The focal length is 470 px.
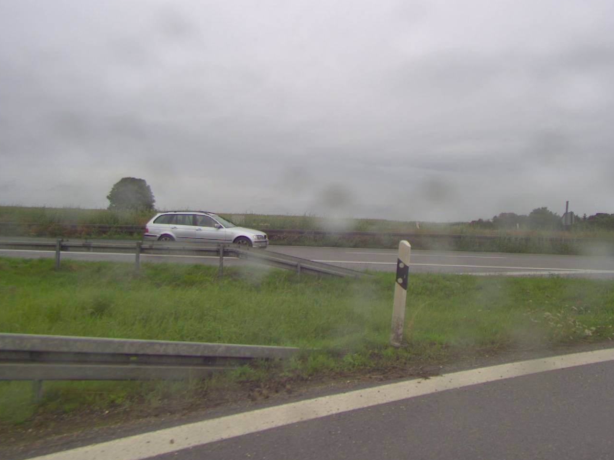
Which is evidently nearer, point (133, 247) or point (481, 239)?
point (133, 247)

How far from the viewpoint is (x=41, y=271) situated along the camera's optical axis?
425 inches

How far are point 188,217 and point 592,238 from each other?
19.7 meters

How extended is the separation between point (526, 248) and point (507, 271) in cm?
1260

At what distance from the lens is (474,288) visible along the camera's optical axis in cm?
992

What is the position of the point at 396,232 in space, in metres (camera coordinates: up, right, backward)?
(-0.10, 4.39, -23.11)

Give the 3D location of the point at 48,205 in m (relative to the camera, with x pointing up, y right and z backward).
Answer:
(1.33, -14.71, -26.61)

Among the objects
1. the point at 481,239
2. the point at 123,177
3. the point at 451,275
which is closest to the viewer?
the point at 451,275

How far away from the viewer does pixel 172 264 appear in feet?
37.1

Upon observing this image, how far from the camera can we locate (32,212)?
25.9 m

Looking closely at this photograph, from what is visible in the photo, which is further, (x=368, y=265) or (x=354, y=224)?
(x=354, y=224)

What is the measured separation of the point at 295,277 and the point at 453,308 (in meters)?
4.09

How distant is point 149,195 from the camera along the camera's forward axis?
6946 cm

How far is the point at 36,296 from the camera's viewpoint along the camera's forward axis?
250 inches

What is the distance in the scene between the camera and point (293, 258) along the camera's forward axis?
423 inches

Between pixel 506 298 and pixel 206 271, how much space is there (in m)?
6.41

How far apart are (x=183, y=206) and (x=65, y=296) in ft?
64.3

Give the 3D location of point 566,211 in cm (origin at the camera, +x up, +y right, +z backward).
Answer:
(140, 2043, -3725)

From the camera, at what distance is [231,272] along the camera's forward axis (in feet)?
35.4

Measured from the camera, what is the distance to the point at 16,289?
8.30 meters

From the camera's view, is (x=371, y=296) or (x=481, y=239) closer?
(x=371, y=296)

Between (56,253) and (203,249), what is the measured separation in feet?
13.0

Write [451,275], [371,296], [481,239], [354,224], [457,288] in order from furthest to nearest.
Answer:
1. [354,224]
2. [481,239]
3. [451,275]
4. [457,288]
5. [371,296]
